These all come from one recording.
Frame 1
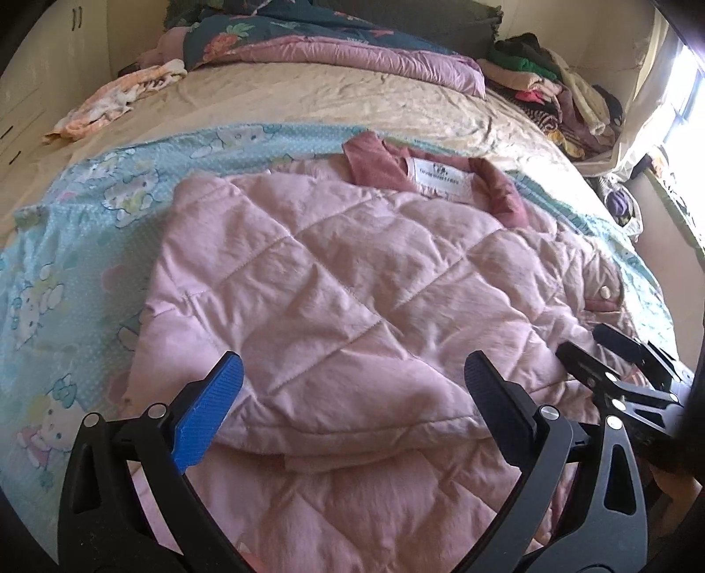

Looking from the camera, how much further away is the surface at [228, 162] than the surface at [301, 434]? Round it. Looks like 0.18 metres.
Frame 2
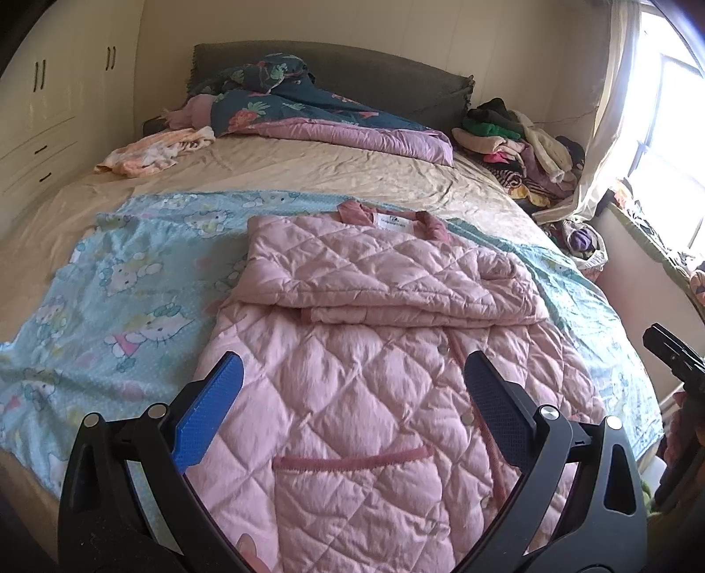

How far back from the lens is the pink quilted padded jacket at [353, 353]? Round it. Depth: 0.29 metres.
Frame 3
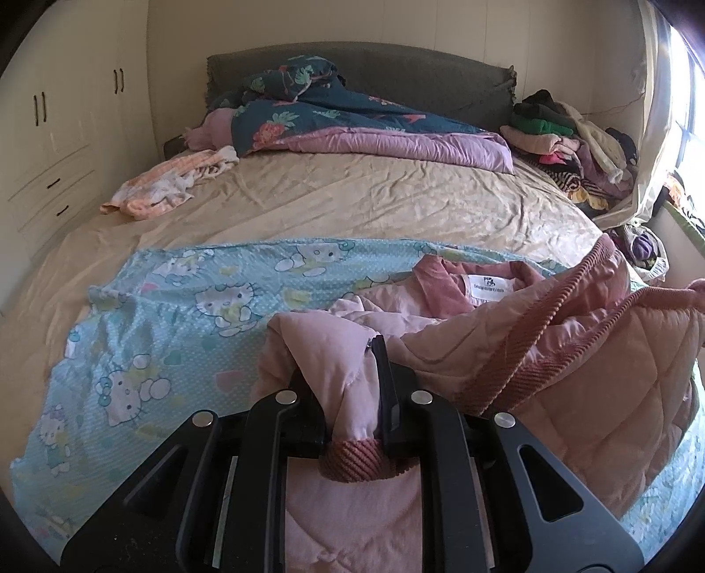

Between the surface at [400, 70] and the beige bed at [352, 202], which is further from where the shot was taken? The surface at [400, 70] is further.
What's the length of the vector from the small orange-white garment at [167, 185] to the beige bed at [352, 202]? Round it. About 0.59 metres apart.
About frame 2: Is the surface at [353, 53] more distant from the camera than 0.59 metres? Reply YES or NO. YES
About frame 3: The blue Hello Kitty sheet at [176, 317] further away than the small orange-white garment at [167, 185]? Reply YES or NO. NO
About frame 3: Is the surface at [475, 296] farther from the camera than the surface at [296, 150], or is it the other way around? The surface at [296, 150] lies farther out.
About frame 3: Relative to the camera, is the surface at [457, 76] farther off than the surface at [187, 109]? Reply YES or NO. NO
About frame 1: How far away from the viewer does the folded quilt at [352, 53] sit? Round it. Depth: 0.70 metres.
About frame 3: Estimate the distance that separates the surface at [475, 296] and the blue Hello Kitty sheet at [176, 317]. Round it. ~0.42 metres
